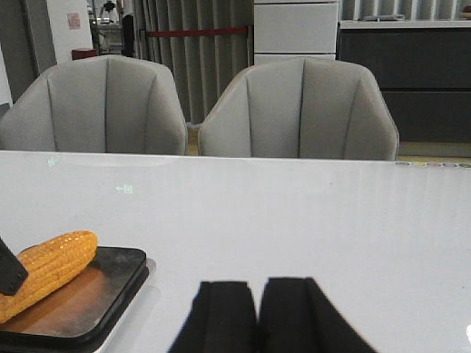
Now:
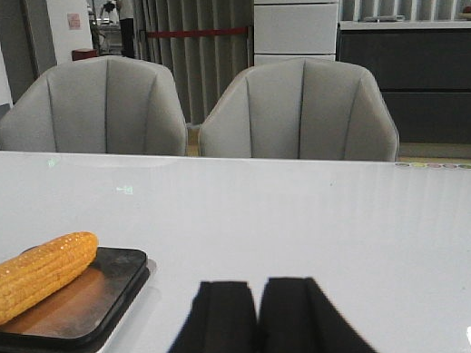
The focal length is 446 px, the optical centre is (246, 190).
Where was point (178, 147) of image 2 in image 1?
[178, 146]
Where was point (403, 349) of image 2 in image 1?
[403, 348]
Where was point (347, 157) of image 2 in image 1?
[346, 156]
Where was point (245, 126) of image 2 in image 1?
[245, 125]
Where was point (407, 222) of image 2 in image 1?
[406, 221]
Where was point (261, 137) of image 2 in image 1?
[261, 136]
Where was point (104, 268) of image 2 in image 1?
[104, 267]
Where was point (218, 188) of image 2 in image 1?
[218, 187]
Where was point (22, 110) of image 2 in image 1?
[21, 109]
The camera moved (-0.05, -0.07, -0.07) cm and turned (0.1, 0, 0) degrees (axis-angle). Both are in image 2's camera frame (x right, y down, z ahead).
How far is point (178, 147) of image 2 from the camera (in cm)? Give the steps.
Match in image 1: (178, 146)
Lens distortion: small
Corrected for the turn = (178, 146) rotated by (-0.1, 0, 0) degrees = (178, 147)
Parallax in x = 178 − 178 = 0 px, too small to triangulate
Depth by eye ≈ 109.7 cm
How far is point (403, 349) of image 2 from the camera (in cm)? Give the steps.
Match in image 1: (403, 348)
Lens distortion: small
Corrected for the turn = (403, 348) rotated by (-0.1, 0, 0) degrees = (403, 349)
Parallax in x = 403 − 403 = 0 px, too small to triangulate
Depth by eye ≈ 38.9 cm
